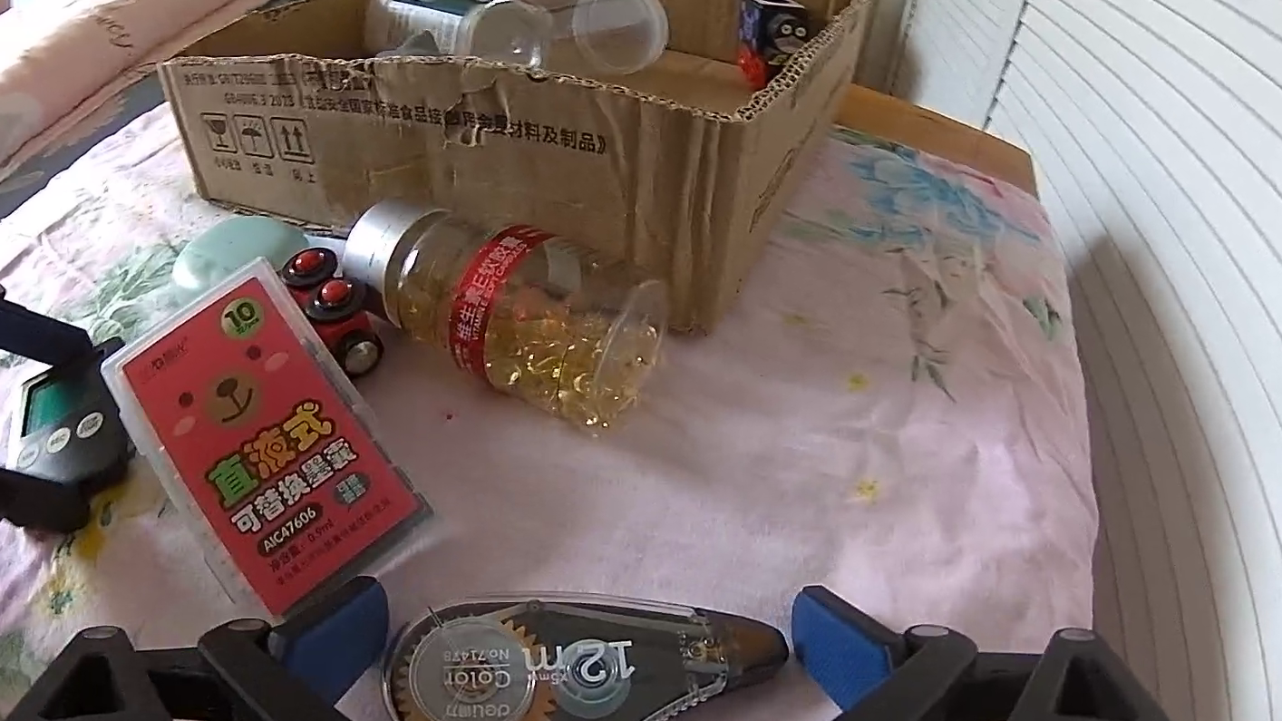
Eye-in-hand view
How wide is the bottle at pixel (561, 325) where the fingers would close on it (mm)?
=> Approximately 42 mm.
